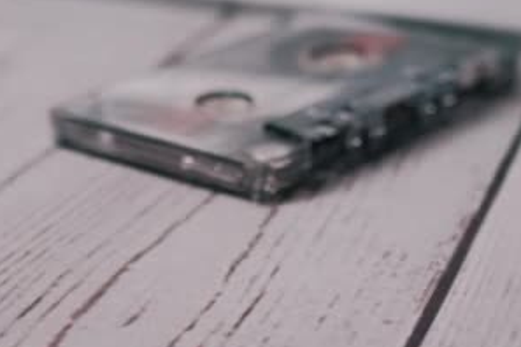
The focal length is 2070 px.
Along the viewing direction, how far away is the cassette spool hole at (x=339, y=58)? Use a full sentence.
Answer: In camera coordinates, the cassette spool hole at (x=339, y=58) has a depth of 52.0 cm.
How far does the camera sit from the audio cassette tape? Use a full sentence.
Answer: Measured from the camera, the audio cassette tape is 47.9 cm away.
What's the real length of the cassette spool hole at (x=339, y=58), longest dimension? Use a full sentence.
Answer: Taking its longest dimension, the cassette spool hole at (x=339, y=58) measures about 2.1 cm.
